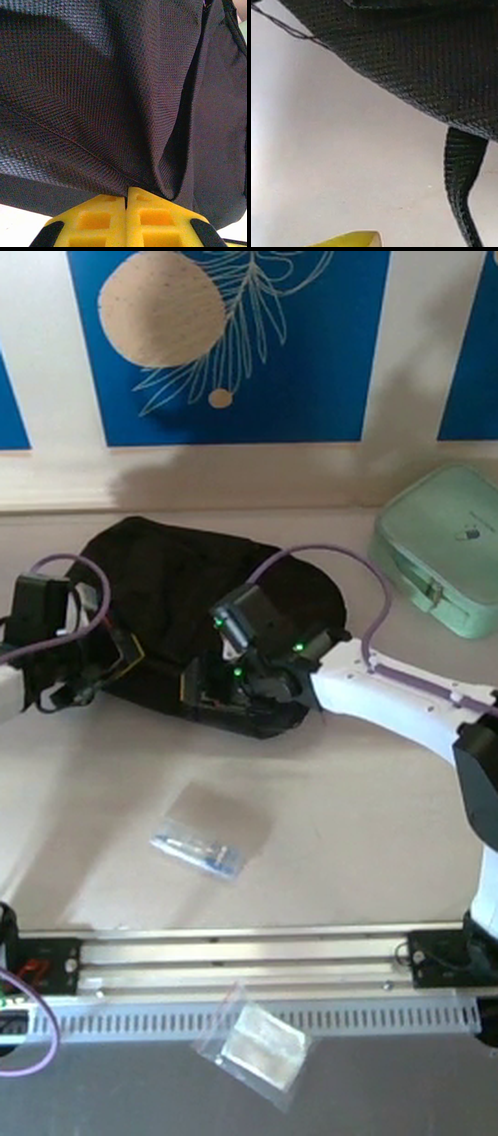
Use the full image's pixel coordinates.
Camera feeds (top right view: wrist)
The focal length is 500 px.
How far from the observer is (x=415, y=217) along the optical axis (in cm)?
24.6

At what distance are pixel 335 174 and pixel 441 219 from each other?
0.228 feet

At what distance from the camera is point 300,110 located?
292 mm

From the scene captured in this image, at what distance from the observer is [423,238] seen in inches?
9.63

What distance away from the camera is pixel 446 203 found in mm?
232

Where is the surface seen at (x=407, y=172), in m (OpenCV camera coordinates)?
(0.016, 0.023, 0.246)

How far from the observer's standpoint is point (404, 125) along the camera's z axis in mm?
243

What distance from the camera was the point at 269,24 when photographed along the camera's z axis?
30.1cm

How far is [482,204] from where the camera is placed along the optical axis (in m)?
0.218

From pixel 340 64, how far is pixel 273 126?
68mm

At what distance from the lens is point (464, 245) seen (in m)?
0.228

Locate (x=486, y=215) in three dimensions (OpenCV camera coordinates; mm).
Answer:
(49, 40, 218)
